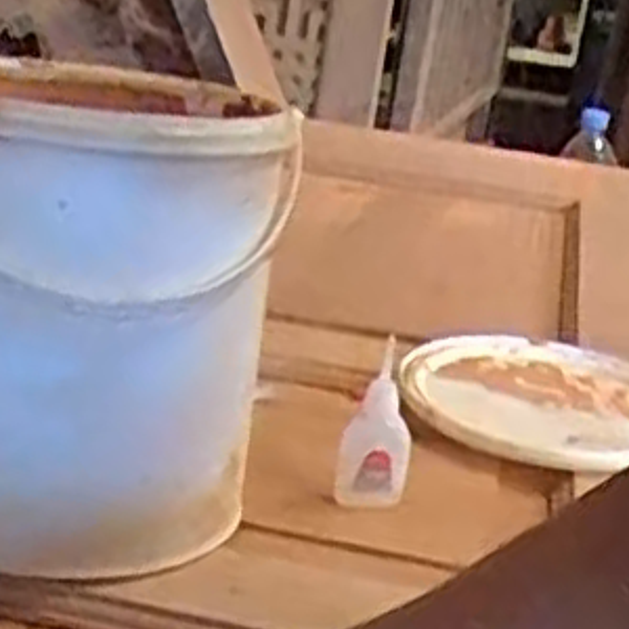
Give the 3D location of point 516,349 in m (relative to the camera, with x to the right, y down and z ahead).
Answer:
(0.130, 0.022, 0.840)

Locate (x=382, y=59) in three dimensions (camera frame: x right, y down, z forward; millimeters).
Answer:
(107, -400, 2072)

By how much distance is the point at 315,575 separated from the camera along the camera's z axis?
547 millimetres

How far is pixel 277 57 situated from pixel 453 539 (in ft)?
4.72

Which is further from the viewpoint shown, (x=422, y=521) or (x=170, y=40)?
(x=170, y=40)

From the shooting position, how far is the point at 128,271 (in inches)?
19.16

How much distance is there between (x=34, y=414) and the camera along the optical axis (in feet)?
1.67

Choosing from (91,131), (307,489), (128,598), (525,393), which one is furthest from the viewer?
(525,393)

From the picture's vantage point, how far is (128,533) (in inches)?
20.94

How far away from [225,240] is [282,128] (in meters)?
0.06

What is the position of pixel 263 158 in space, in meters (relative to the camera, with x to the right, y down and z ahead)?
(-0.021, -0.063, 0.526)

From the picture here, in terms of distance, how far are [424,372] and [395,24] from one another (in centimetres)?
137.8

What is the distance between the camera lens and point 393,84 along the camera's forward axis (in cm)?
211.0

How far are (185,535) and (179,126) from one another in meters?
0.17

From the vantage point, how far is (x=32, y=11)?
1970mm

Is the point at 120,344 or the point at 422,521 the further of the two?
the point at 422,521

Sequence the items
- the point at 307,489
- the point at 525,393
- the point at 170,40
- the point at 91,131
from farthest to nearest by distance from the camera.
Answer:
the point at 170,40 → the point at 525,393 → the point at 307,489 → the point at 91,131

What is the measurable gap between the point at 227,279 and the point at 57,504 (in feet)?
0.38

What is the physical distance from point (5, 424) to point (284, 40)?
157.0cm

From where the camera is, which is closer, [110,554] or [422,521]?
[110,554]

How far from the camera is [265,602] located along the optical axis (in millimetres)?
524

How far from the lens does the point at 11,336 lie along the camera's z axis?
0.50 meters

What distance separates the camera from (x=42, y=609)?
0.52m
